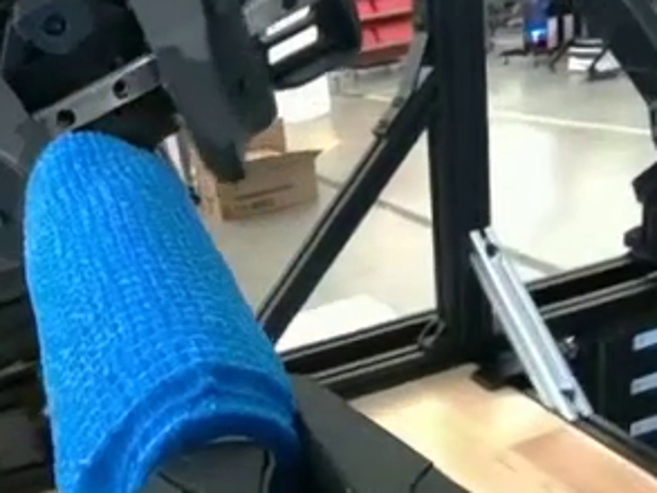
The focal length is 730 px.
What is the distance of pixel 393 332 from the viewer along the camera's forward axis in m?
0.64

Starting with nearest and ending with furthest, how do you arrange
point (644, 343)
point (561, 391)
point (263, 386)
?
point (263, 386) < point (561, 391) < point (644, 343)

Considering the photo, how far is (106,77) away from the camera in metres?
0.21

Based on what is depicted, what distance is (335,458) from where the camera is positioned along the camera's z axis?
7.7 centimetres

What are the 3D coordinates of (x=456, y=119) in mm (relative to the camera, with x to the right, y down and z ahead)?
(89, -92, 557)

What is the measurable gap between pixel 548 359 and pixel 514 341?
0.03 metres

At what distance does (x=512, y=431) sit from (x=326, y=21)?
0.38m

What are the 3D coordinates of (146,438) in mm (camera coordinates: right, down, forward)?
(-22, 23, 85)

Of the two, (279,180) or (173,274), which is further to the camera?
(279,180)

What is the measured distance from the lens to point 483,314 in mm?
603

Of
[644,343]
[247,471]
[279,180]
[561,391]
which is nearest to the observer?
[247,471]

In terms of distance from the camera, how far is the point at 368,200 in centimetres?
55.1

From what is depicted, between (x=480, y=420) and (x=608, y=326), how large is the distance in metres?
0.19

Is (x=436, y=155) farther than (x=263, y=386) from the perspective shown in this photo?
Yes

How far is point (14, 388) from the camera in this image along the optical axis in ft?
1.56

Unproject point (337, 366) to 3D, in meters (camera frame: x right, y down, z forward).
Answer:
(0.005, 0.101, 0.618)

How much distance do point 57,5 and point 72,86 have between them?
2.4 centimetres

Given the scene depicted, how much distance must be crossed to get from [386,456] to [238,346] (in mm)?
32

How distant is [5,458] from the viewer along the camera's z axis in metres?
0.48

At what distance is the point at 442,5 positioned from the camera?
53.0 cm

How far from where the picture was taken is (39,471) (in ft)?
1.59

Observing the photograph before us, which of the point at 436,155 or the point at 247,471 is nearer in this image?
the point at 247,471

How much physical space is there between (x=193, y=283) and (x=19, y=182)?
0.315ft
